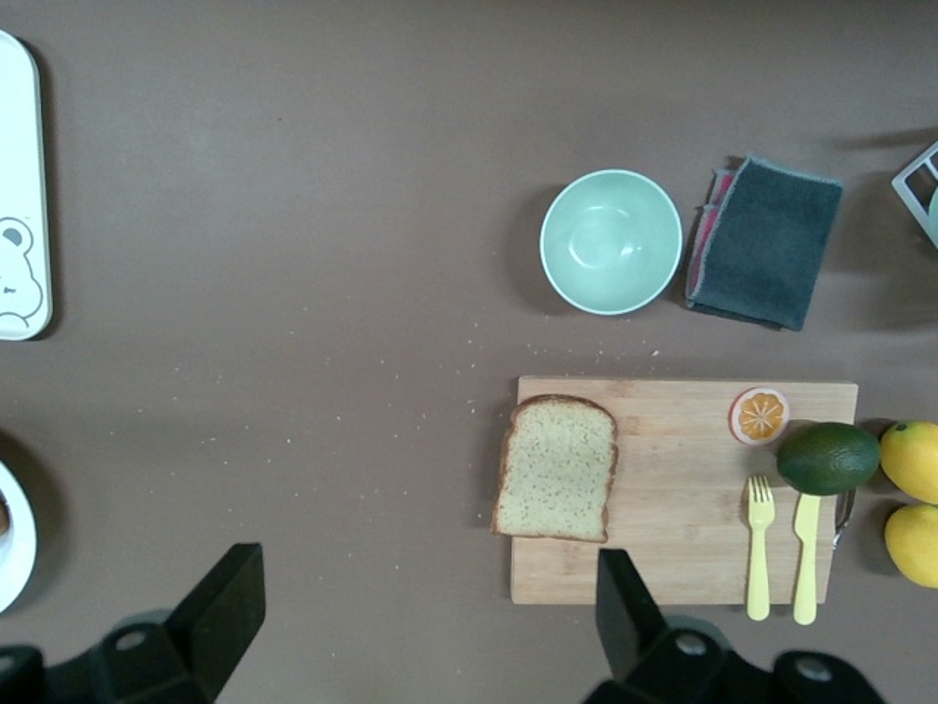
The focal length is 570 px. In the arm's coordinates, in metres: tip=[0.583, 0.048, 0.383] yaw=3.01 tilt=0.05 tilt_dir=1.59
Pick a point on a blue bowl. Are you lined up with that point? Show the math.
Blue bowl: pixel (610, 231)
Where the gripper would land: (454, 352)
Error right in the picture: about 0.142 m
Error up in the picture: about 0.112 m
Picture right, in the arm's axes = (cos(yaw), sin(yaw)) = (cos(3.01), sin(3.01)) = (-0.991, 0.131)
Picture up, in the arm's axes = (-sin(yaw), cos(yaw)) = (-0.131, -0.991)
Move = error right * picture right + error up * picture up = 0.142 * (-0.991, 0.131) + 0.112 * (-0.131, -0.991) = (-0.155, -0.092) m
New position = tip + move = (0.583, 0.048) + (-0.155, -0.092) = (0.428, -0.044) m
Distance to move = sqrt((-0.155)^2 + (-0.092)^2) = 0.180 m
Lined up (within 0.02 m)? 0.180 >= 0.02, so no
